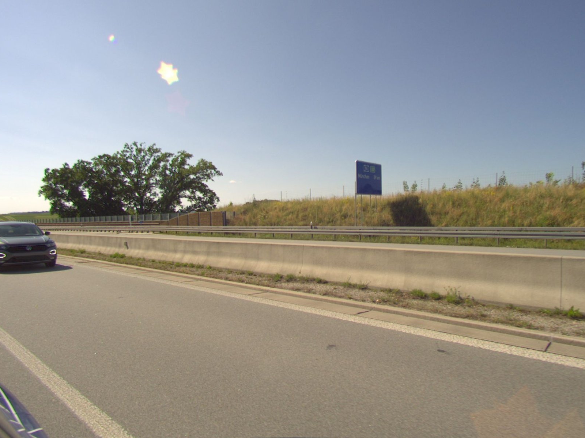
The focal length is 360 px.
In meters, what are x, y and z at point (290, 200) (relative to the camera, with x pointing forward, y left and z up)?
(37.18, 0.15, 1.83)

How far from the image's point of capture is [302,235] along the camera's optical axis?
2992 centimetres

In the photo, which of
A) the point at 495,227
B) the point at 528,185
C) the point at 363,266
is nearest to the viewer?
the point at 363,266

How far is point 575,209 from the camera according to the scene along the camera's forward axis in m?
19.5

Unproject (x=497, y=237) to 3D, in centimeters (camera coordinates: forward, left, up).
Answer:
(1790, -1010, -86)

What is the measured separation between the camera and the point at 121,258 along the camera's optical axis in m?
13.8

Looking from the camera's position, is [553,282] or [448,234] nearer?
[553,282]

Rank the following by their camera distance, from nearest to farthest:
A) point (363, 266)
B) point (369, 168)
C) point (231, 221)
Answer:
point (363, 266)
point (369, 168)
point (231, 221)

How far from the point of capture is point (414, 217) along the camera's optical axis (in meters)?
25.4

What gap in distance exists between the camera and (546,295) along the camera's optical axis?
17.5 feet

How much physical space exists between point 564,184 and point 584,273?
2076 centimetres

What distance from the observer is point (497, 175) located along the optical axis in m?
24.4

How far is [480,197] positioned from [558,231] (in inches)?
302

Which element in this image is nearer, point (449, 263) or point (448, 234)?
point (449, 263)

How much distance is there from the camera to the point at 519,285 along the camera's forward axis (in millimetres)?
5574

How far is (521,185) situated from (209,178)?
5881 centimetres

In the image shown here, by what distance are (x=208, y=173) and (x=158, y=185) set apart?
44.2ft

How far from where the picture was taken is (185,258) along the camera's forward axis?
459 inches

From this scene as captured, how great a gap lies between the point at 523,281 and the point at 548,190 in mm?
19765

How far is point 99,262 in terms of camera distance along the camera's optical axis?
13.6m

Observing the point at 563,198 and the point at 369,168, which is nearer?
the point at 563,198

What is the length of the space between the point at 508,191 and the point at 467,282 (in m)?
20.6

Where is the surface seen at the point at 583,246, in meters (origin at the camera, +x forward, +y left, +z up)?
(15.61, -12.52, -1.17)
